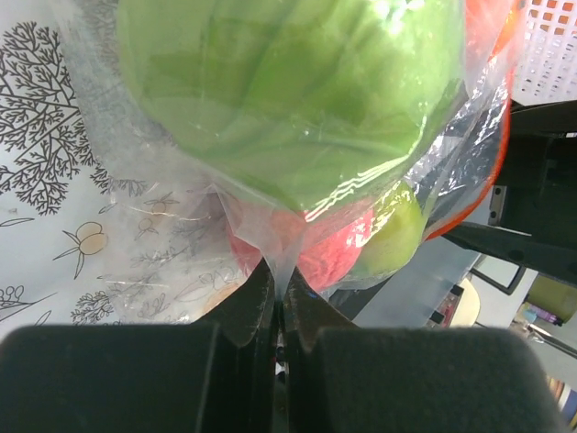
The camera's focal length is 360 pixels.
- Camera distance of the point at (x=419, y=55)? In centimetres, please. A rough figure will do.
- 10 cm.
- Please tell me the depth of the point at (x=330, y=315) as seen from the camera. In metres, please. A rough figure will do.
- 0.09 m or so.
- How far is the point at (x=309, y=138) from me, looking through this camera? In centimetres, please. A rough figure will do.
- 10 cm from the camera.
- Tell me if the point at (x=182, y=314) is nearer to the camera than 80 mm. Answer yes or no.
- no
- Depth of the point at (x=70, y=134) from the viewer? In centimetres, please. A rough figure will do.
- Close to 12 cm.
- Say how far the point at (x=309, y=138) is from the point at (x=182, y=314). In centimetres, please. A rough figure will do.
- I get 14 cm.
